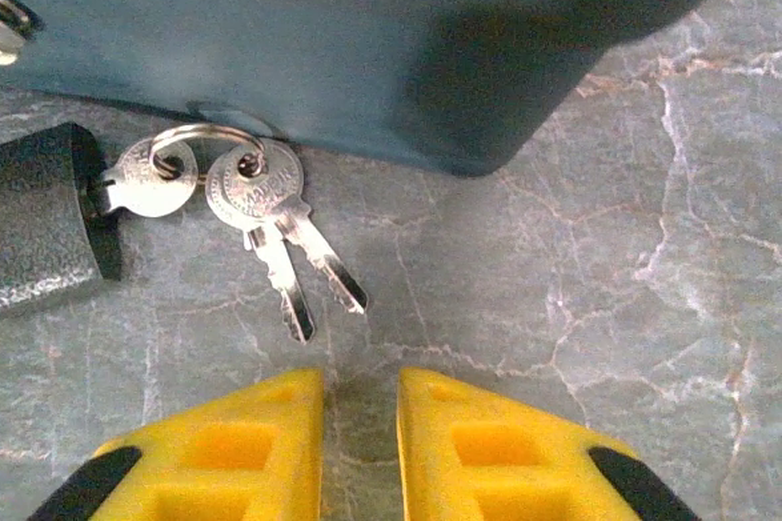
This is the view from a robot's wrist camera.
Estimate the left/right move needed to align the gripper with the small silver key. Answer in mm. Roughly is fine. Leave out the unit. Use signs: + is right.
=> -40
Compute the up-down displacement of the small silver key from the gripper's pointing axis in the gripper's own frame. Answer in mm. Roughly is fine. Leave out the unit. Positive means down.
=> -33
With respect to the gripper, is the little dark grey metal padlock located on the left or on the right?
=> left
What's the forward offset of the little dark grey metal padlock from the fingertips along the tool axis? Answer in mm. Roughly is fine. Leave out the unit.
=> 14
